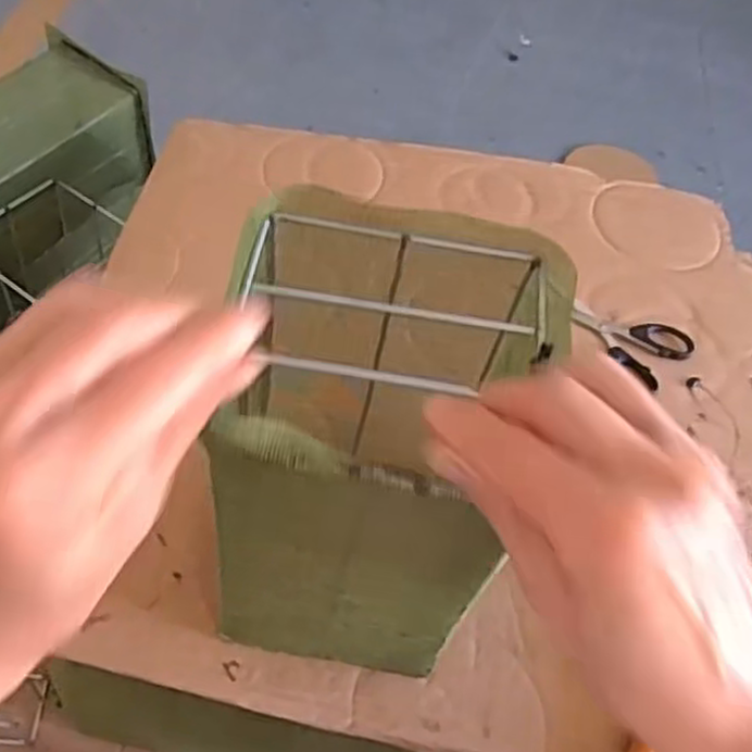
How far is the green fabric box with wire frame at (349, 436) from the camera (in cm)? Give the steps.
Edge pixels: (426, 211), (333, 661)
Physical size ≈ 25.7 cm
Size in the image = sqrt((426 - 333)^2 + (661 - 211)^2) = 460 px
Focal length ≈ 830 px
Depth = focal length * physical size / size in the image = 830 * 25.7 / 460 = 46.4 cm
